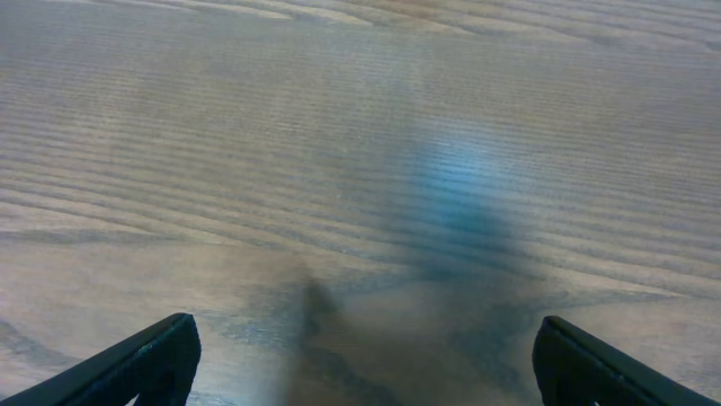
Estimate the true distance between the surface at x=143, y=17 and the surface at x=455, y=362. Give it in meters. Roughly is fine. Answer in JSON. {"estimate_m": 0.32}
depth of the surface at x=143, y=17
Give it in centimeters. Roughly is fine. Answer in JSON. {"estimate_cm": 28}
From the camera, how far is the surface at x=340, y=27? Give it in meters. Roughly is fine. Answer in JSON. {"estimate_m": 0.27}
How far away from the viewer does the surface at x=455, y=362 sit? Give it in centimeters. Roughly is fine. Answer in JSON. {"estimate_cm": 16}
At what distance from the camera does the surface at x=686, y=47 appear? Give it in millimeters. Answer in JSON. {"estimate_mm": 255}
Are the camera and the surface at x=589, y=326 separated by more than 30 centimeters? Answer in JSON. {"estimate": false}
